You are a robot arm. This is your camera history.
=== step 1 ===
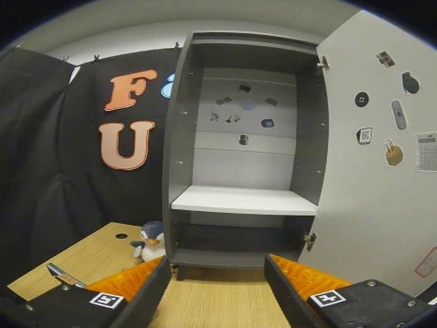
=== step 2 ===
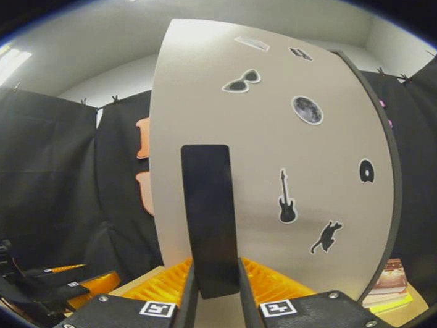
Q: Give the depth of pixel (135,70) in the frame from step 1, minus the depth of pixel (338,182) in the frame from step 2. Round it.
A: 26 inches.
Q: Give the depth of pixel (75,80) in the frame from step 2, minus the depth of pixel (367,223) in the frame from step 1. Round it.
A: 57 inches.
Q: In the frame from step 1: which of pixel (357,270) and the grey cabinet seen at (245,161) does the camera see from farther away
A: The grey cabinet seen at (245,161).
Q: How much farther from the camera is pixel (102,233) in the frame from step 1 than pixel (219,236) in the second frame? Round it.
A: 26 inches.
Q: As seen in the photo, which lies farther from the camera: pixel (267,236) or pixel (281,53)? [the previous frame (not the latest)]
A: Pixel (267,236).
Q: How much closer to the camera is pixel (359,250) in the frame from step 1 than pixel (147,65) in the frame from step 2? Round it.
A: 52 inches.
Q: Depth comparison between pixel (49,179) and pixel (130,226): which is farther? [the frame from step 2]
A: Pixel (130,226).
